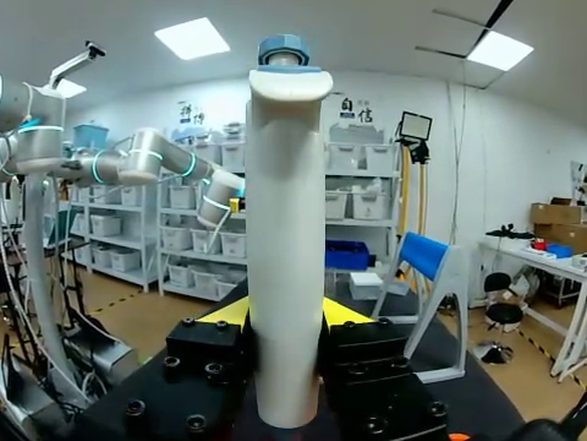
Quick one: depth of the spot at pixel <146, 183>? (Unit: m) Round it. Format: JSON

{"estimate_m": 0.7}

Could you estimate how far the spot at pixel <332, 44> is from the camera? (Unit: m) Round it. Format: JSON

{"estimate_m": 2.1}

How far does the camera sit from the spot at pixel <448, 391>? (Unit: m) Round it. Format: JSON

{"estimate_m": 0.3}

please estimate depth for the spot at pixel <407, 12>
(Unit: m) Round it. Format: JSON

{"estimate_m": 1.4}

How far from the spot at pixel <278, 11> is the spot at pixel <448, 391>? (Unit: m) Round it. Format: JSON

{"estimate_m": 2.4}

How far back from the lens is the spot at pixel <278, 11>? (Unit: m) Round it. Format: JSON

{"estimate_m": 1.6}

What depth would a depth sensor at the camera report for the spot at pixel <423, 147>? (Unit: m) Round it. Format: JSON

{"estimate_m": 2.0}

